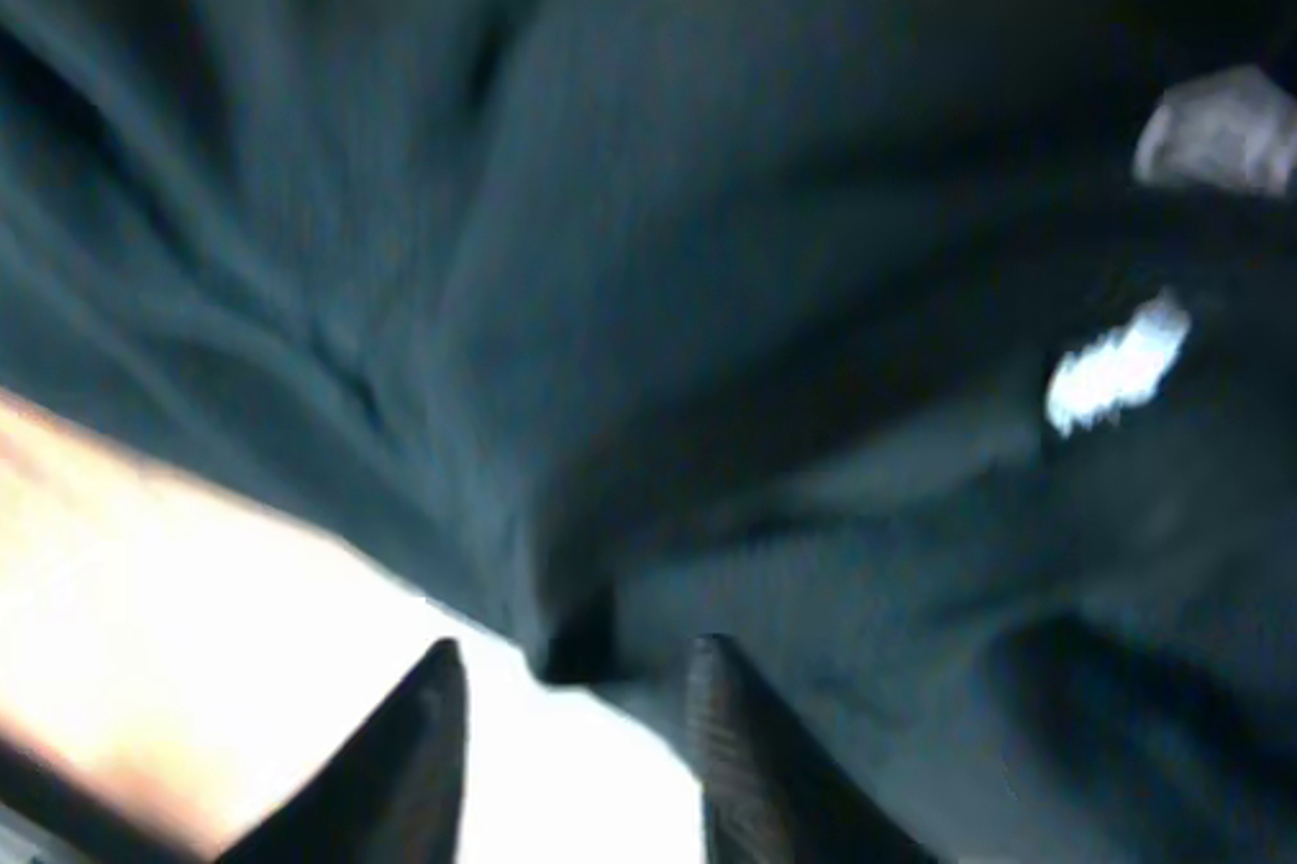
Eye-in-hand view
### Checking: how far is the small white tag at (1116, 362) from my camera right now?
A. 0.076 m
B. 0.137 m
B

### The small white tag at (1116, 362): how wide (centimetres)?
1.3 cm

